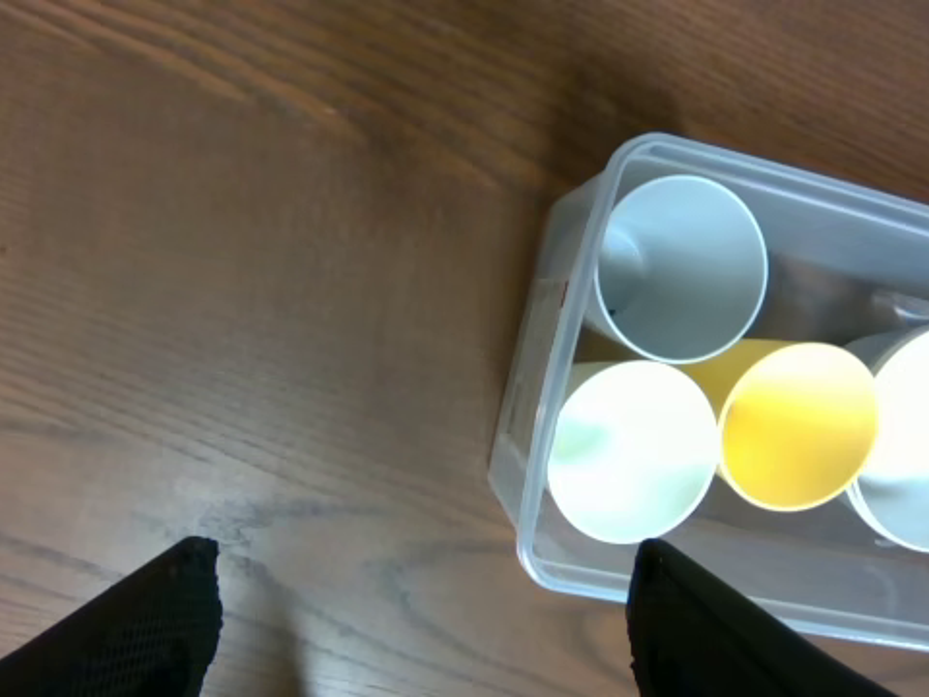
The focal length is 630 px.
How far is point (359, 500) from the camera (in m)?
0.34
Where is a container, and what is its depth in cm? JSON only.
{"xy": [889, 264], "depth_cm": 32.9}
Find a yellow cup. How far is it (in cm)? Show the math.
Position in the image: (790, 390)
Endpoints: (764, 341), (825, 500)
Span in pixels = √((825 − 764)² + (500 − 341)²) = 170 px
True span ≈ 7.4 cm
Depth = focal length × true span / span in pixels = 630 × 7.4 / 170 = 27.4 cm
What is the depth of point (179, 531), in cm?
32.5
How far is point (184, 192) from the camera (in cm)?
31.0
